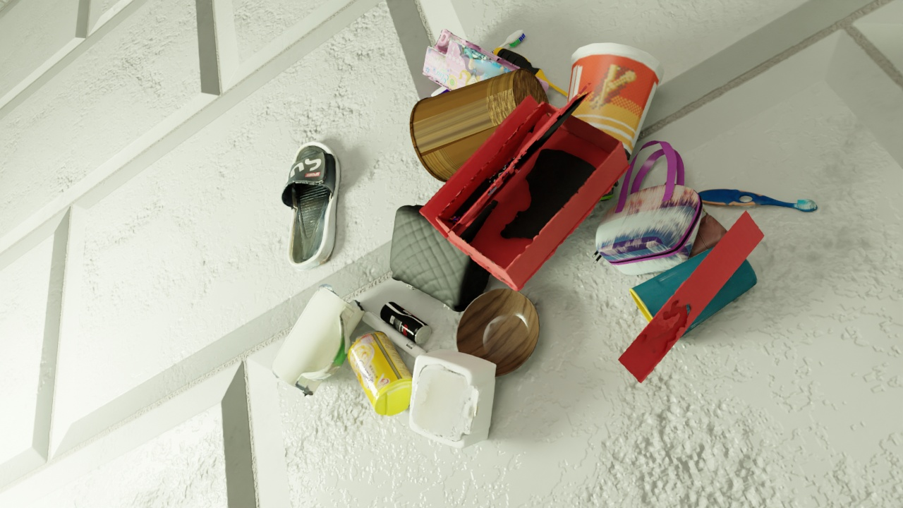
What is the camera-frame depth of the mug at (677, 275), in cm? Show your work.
Opposite edges: (645, 317), (750, 263)
Actual span across the view ≈ 13.4 cm
Span in the image = √((750 - 645)² + (317 - 263)²) = 118 px
Focal length ≈ 650 px
Distance from the camera = focal length · actual span / span in the image = 650 · 13.4 / 118 = 73.8 cm
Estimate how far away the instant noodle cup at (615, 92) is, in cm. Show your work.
Opposite edges: (626, 45), (593, 126)
Actual span across the view ≈ 11.8 cm
Span in the image = √((626 - 593)² + (126 - 45)²) = 87 px
Distance from the camera = focal length · actual span / span in the image = 650 · 11.8 / 87 = 88.2 cm
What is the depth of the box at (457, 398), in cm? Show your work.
Opposite edges: (450, 350), (451, 446)
Actual span across the view ≈ 11.9 cm
Span in the image = √((451 - 450)² + (446 - 350)²) = 96 px
Distance from the camera = focal length · actual span / span in the image = 650 · 11.9 / 96 = 80.6 cm
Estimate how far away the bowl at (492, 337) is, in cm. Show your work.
Opposite edges: (498, 288), (498, 376)
Actual span across the view ≈ 11.6 cm
Span in the image = 376 - 288 = 88 px
Distance from the camera = focal length · actual span / span in the image = 650 · 11.6 / 88 = 85.7 cm
